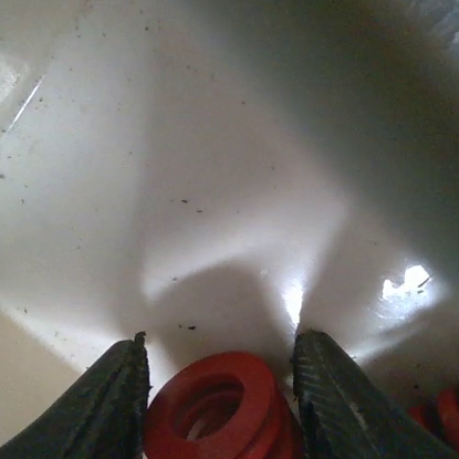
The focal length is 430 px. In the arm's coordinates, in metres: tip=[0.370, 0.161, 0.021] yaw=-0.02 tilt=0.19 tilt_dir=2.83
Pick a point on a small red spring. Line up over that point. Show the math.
Small red spring: pixel (233, 394)
Where the gripper would land: (211, 358)
Gap right in the picture ≈ 0.005 m
Gap up in the picture ≈ -0.009 m
Picture right, in the arm's axes = (cos(yaw), sin(yaw)) = (cos(-0.02), sin(-0.02)) = (1.000, -0.020)
Picture up, in the arm's axes = (-sin(yaw), cos(yaw)) = (0.020, 1.000)
Move = gap right × picture right + gap up × picture up = 0.005 × (1.000, -0.020) + (-0.009) × (0.020, 1.000) = (0.005, -0.009) m
Target = tip + move = (0.370, 0.161) + (0.005, -0.009) = (0.375, 0.152) m
Distance to move = √(0.005² + (-0.009)²) = 0.010 m
Lined up already (within 0.02 m)? 0.010 < 0.02, so yes
